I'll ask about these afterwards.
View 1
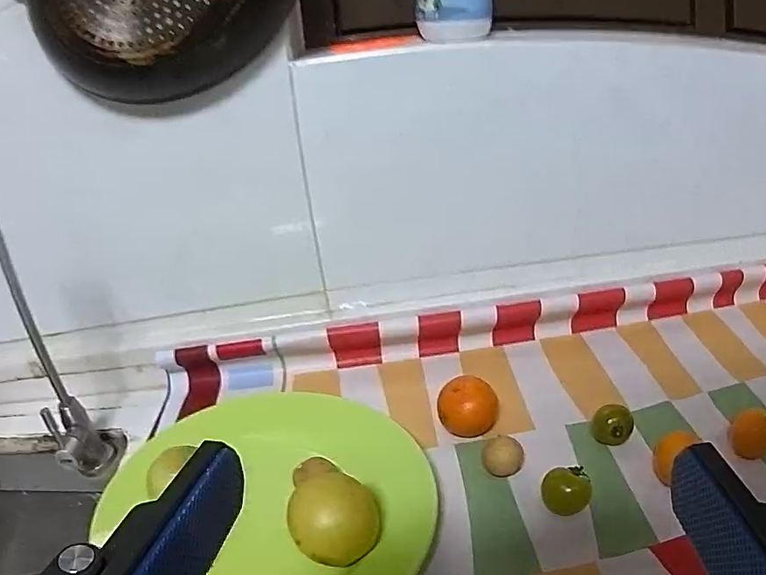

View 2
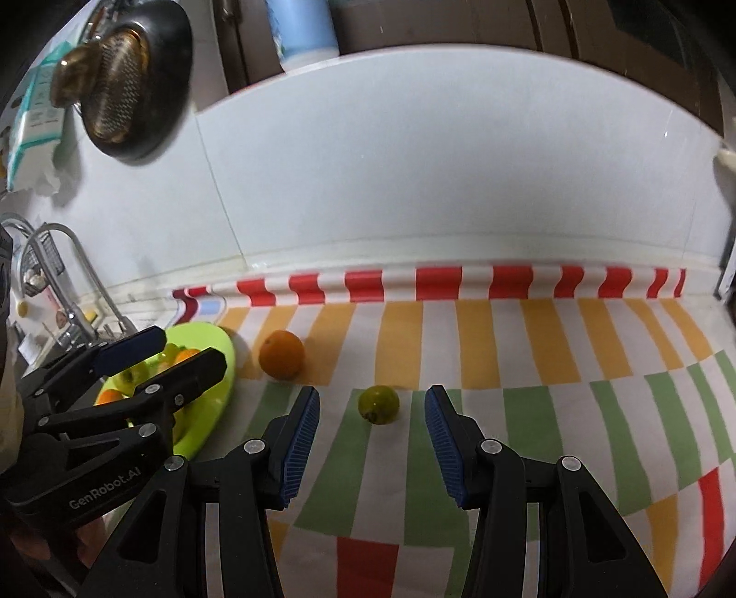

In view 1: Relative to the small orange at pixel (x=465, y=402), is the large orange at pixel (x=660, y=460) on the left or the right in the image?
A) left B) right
B)
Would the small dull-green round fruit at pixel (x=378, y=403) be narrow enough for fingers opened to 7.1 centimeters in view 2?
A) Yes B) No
A)
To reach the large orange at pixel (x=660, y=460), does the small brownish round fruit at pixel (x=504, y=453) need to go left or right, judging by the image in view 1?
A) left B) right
B)
